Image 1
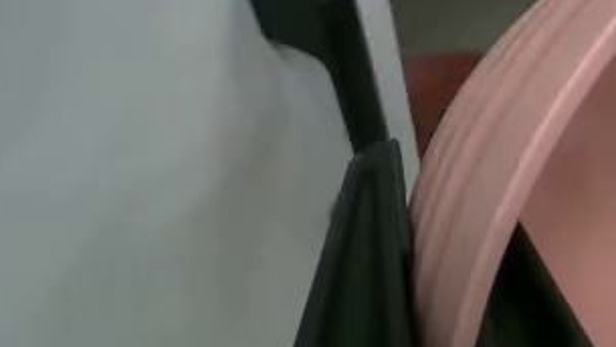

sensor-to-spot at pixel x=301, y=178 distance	193 mm
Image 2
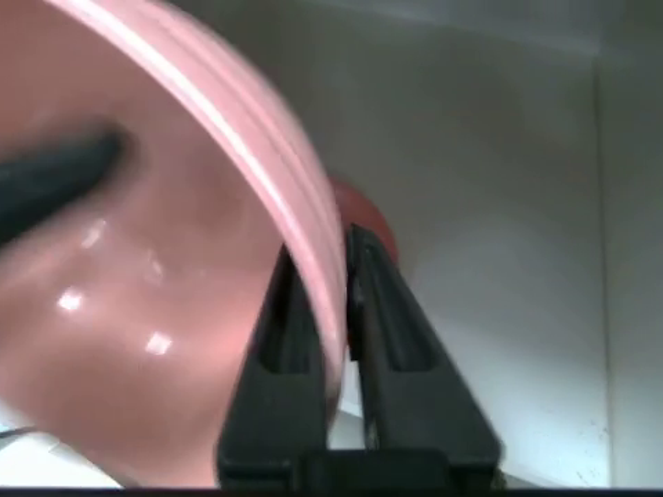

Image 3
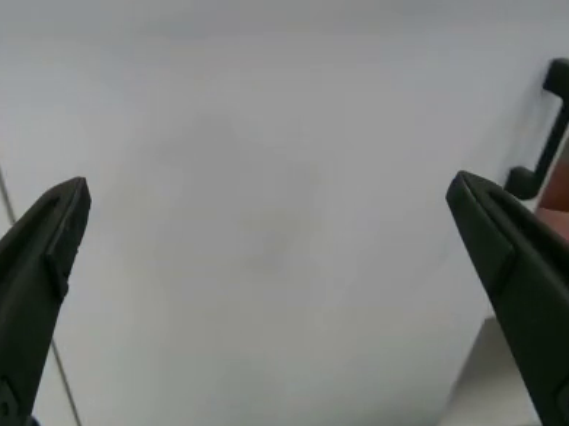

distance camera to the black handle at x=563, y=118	336 mm
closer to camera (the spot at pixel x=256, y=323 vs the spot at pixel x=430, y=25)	the spot at pixel x=430, y=25
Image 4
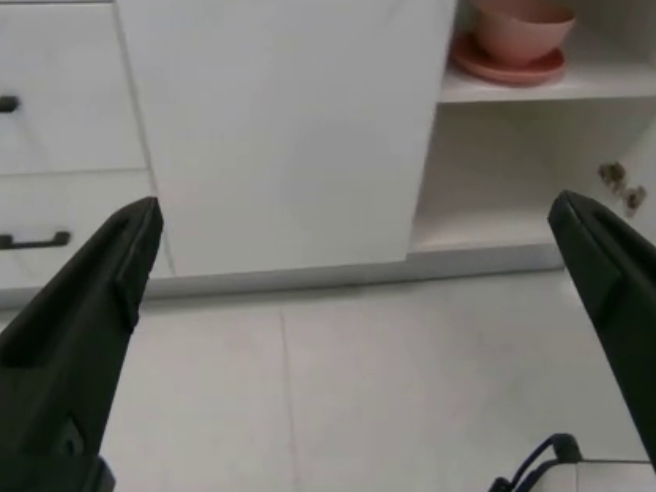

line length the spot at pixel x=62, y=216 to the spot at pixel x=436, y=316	625 mm
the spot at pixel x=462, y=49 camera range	777 mm
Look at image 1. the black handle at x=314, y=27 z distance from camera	142 mm
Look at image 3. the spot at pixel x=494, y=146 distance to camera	347 mm
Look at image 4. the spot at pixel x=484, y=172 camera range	1034 mm
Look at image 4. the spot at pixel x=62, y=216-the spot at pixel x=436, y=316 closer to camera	the spot at pixel x=62, y=216
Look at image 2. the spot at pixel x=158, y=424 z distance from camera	150 mm
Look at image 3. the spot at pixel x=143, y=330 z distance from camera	329 mm
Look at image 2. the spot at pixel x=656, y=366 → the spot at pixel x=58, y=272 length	296 mm
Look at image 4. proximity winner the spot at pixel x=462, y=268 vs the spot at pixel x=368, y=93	the spot at pixel x=368, y=93
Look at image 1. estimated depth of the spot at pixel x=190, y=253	170 mm
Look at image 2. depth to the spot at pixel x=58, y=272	168 mm
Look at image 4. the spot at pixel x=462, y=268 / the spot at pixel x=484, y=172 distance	207 mm
